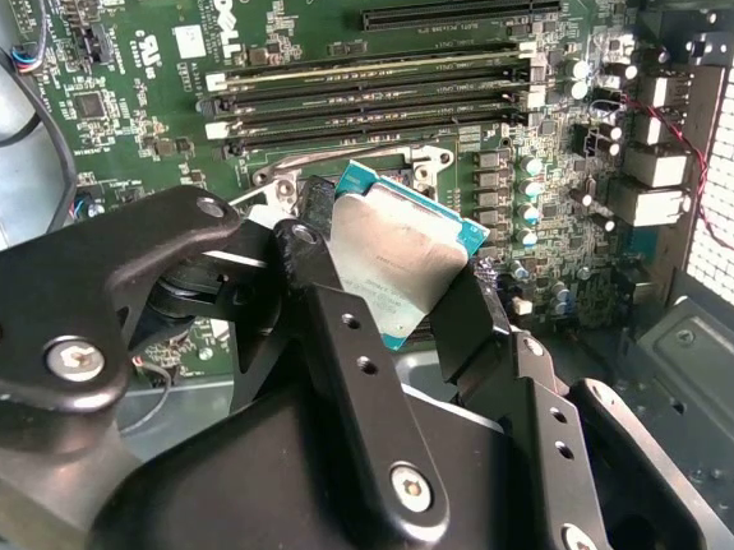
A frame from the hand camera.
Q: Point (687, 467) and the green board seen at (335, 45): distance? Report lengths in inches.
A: 9.8
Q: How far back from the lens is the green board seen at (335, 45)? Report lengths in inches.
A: 9.1
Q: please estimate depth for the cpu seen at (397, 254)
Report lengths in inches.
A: 5.5
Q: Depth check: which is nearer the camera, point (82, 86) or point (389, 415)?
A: point (389, 415)
